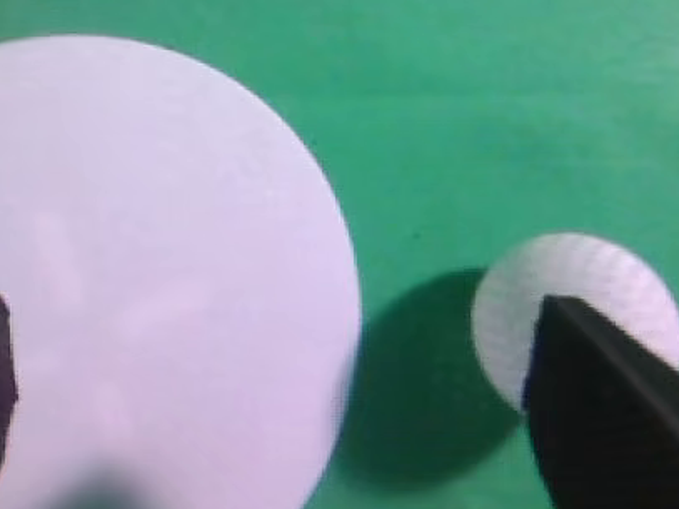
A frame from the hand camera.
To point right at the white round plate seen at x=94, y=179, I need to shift 3.7 cm left and 0.6 cm up.
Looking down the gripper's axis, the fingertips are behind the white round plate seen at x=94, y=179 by 5.2 cm.
